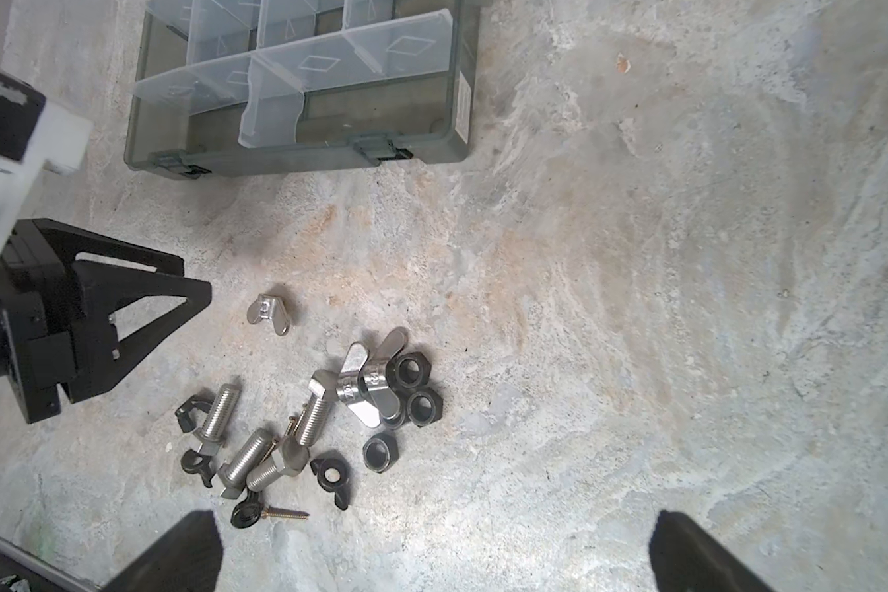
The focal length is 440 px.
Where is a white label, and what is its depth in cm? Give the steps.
Location: (465, 89)
Opposite edges: (461, 138), (465, 78)
Size in the image = sqrt((465 - 461)^2 + (138 - 78)^2) = 60 px
Actual size ≈ 3.7 cm
Depth = focal length * actual size / size in the image = 440 * 3.7 / 60 = 27.1 cm
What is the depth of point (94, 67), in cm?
50.4
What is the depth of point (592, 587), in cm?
24.3
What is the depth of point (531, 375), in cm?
26.9
